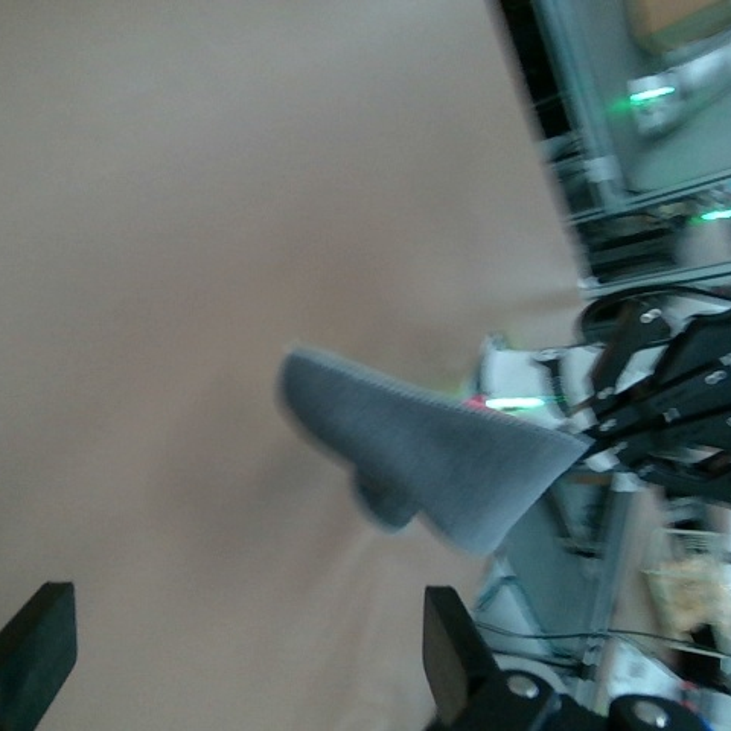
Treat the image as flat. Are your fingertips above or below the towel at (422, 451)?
Below.
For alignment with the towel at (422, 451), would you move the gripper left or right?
Right.
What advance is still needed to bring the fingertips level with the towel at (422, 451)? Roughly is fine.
23 cm.
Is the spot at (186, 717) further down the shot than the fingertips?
Yes.
